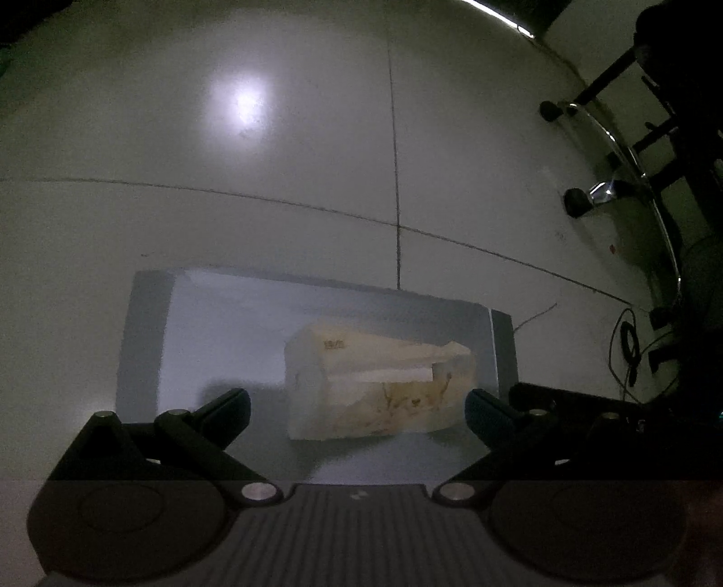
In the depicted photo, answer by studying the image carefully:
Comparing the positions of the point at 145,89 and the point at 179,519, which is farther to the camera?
the point at 145,89

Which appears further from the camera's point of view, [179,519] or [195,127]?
[195,127]

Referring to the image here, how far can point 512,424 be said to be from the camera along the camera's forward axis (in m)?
0.10

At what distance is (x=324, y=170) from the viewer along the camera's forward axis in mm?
374

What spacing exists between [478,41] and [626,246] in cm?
70.1

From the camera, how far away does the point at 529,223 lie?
0.49m

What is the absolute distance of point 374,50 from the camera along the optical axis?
1.622 ft

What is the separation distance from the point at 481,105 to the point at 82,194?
68.4 centimetres

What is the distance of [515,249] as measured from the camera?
45.3 cm

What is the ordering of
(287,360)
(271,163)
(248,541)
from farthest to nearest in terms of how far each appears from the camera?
(271,163) → (287,360) → (248,541)

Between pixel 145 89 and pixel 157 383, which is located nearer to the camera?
pixel 157 383

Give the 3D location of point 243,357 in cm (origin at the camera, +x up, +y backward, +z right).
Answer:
(-3.9, -28.6, -10.2)

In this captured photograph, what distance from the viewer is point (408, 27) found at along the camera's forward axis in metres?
0.58

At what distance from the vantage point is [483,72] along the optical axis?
0.62 metres

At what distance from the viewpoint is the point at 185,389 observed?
10.27 inches

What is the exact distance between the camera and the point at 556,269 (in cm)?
48.2

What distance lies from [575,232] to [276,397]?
0.59m

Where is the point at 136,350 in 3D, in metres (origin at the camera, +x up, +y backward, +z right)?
(-0.033, -0.255, -0.199)

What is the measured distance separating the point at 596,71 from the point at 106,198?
1832mm

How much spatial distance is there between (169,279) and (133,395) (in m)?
0.11

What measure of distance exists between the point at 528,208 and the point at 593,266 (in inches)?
7.53

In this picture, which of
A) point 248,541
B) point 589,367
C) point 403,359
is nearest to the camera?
point 248,541

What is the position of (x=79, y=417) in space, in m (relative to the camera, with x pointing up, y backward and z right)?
(-0.095, -0.218, -0.254)
